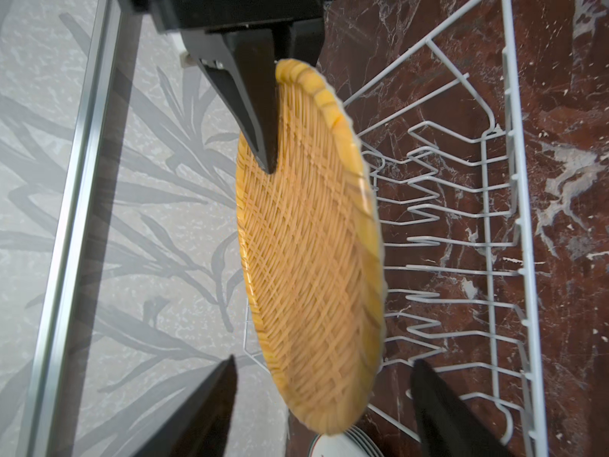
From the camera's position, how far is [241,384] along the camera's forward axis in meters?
0.547

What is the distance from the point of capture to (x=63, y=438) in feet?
1.370

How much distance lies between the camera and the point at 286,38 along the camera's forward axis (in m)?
0.121

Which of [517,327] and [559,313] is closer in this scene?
[559,313]

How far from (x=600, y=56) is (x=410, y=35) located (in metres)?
0.241

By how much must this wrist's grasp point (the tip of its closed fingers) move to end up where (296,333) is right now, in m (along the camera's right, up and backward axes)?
(-0.012, -0.010, -0.063)

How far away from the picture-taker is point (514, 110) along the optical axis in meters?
0.145

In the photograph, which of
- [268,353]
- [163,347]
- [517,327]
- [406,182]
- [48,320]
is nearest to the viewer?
[268,353]

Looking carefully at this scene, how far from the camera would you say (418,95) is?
1.128 ft

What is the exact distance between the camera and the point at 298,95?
0.373 feet

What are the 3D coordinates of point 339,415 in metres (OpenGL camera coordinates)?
(0.015, -0.073, -0.107)

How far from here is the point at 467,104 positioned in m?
0.283

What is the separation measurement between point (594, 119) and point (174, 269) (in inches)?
23.20

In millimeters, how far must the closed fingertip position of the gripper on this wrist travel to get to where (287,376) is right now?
79

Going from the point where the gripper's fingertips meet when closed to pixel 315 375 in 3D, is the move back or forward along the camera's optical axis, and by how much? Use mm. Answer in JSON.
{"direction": "forward", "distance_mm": 38}

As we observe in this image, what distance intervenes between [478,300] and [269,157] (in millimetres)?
244

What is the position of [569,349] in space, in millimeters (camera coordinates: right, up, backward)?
(211, -90, -188)

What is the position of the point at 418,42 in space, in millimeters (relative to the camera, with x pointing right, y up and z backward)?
(163, 248, -354)

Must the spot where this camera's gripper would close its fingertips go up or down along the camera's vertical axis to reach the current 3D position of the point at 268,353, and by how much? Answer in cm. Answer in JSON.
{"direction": "down", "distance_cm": 3.5}

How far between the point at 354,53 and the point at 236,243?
1.398 feet

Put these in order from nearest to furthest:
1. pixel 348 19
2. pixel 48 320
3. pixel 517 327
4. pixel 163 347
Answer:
pixel 517 327
pixel 48 320
pixel 163 347
pixel 348 19

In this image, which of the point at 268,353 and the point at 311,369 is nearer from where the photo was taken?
the point at 311,369

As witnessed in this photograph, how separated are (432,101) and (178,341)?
563 millimetres

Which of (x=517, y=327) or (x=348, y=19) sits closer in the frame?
(x=517, y=327)

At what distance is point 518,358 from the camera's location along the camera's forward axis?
0.705 feet

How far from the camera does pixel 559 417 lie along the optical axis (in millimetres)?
189

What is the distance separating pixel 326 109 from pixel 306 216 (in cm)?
6.3
